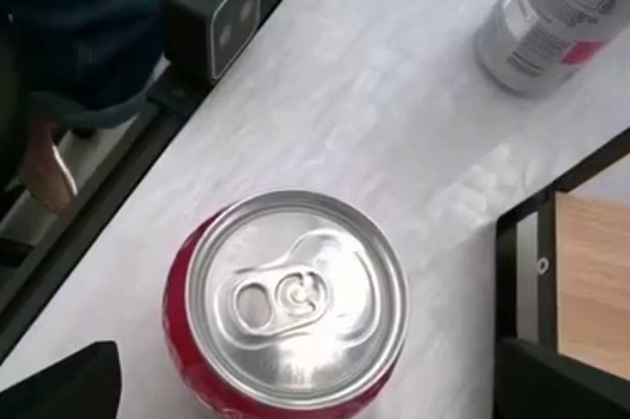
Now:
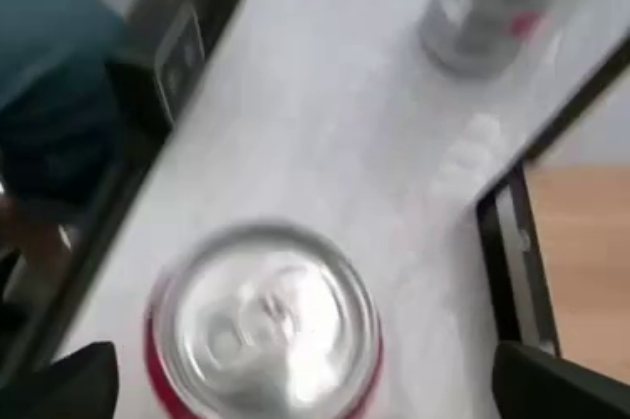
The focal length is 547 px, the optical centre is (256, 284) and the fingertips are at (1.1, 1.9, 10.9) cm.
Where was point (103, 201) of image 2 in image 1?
[127, 145]
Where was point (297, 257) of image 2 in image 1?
[339, 232]
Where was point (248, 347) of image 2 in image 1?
[276, 312]
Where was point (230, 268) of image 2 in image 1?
[270, 230]
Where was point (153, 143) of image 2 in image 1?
[192, 97]
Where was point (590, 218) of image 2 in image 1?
[610, 256]
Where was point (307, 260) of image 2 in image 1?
[348, 238]
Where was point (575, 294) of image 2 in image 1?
[581, 326]
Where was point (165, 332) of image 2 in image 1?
[193, 280]
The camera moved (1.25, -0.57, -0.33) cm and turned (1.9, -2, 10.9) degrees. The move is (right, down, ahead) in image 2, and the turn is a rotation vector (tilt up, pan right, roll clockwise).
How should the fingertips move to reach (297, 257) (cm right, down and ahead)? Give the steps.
In image 1: (339, 232)
Lens distortion: small
Corrected for the turn = (339, 232) rotated by (-1.9, 2, -10.9) degrees = (349, 233)
Shift in x = 349 - 297 = 52 px
Pixels from centre = 349 - 256 = 93 px
Depth = (focal length * move right - pixels from centre * move ahead) / shift = (547 * 1.25 - 93 * (-0.33)) / 52 = (683.75 - (-30.69)) / 52 = 714.44 / 52 = 13.7 cm
Right of the camera = (x - centre x) * depth / focal length = (297 - 256) * 13.7 / 547 = 1.0 cm
Down from the camera = (y - centre y) * depth / focal length = (257 - 284) * 13.7 / 547 = -0.7 cm
Offset = (right, down, depth) - fingertips = (1.0, -0.7, 13.7) - (1.1, 1.9, 10.9) = (-0.1, -2.6, 2.8) cm
Between the fingers? no
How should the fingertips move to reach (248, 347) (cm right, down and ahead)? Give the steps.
In image 1: (276, 312)
Lens distortion: small
Corrected for the turn = (276, 312) rotated by (-1.9, 2, -10.9) degrees = (302, 324)
Shift in x = 302 - 248 = 54 px
Pixels from centre = 302 - 256 = 46 px
Depth = (focal length * move right - pixels from centre * move ahead) / shift = (547 * 1.25 - 46 * (-0.33)) / 54 = (683.75 - (-15.18)) / 54 = 698.93 / 54 = 12.9 cm
Right of the camera = (x - centre x) * depth / focal length = (248 - 256) * 12.9 / 547 = -0.2 cm
Down from the camera = (y - centre y) * depth / focal length = (347 - 284) * 12.9 / 547 = 1.5 cm
Offset = (right, down, depth) - fingertips = (-0.2, 1.5, 12.9) - (1.1, 1.9, 10.9) = (-1.3, -0.4, 2.0) cm
Between the fingers? no
